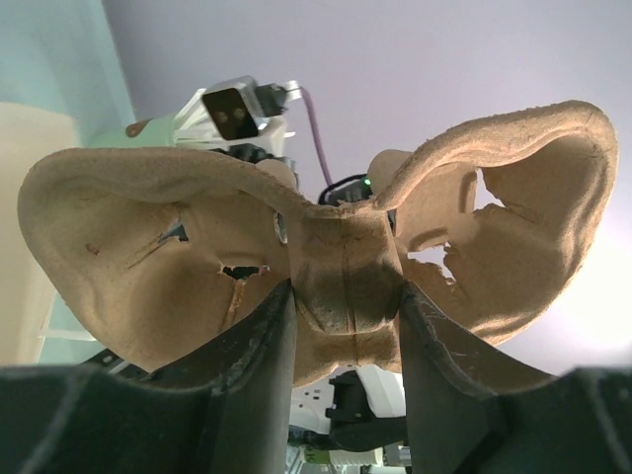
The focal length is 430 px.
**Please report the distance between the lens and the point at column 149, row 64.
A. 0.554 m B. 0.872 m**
B. 0.872 m

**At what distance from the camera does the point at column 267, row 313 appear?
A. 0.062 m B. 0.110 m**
B. 0.110 m

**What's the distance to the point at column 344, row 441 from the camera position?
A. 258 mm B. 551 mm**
B. 551 mm

